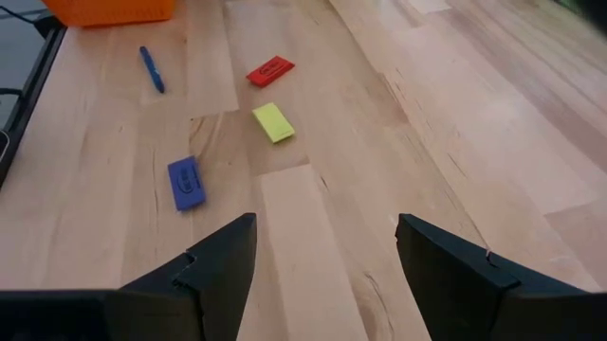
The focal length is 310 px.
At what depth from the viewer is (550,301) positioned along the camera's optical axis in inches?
1.96

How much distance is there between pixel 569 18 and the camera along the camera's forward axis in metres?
0.345

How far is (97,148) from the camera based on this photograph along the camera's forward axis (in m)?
0.261

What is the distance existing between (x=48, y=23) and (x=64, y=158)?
266 millimetres

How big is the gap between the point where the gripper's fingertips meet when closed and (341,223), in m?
0.101

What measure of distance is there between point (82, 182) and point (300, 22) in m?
0.284

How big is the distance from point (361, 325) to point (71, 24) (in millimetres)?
460

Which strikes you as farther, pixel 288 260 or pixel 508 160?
pixel 508 160

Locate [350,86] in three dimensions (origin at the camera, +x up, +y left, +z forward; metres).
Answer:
(0.081, -0.047, 0.292)

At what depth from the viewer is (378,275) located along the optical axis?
0.609 feet

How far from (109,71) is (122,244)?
0.218m

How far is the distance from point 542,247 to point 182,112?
0.295 meters

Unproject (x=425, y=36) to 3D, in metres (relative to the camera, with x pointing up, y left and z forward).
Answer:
(0.149, -0.137, 0.337)

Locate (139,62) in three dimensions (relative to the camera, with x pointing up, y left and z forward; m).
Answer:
(0.120, 0.177, 0.335)

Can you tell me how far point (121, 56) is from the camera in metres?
0.345

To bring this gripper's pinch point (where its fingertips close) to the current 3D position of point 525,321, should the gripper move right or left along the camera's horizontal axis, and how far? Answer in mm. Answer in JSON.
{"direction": "right", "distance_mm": 29}

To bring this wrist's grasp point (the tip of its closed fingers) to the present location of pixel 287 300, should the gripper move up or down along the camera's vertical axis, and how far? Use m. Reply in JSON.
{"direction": "down", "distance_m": 0.057}

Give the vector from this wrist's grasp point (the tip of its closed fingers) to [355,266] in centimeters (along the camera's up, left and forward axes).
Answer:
(-4.0, -2.3, 8.0)

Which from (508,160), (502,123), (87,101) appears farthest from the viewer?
(87,101)

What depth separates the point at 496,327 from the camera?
2.40 inches

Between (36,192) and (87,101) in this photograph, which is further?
(87,101)

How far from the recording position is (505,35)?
33.1 centimetres

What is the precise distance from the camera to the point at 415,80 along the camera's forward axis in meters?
0.294

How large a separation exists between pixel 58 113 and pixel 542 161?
42.3 cm

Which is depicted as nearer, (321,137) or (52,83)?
(321,137)

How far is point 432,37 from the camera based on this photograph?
335 mm

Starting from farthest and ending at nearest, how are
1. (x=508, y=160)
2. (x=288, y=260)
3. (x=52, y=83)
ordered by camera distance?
(x=52, y=83)
(x=508, y=160)
(x=288, y=260)
